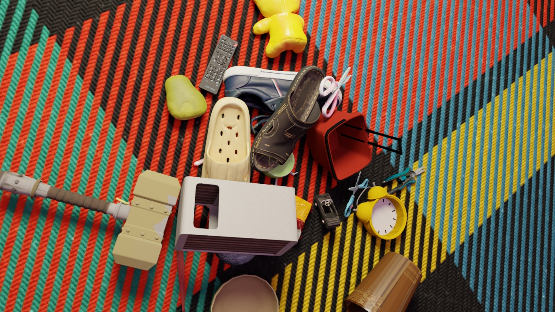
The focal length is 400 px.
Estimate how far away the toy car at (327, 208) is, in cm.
97.0
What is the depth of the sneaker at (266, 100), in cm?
95.0
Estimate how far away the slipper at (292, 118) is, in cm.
87.9
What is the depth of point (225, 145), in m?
0.84
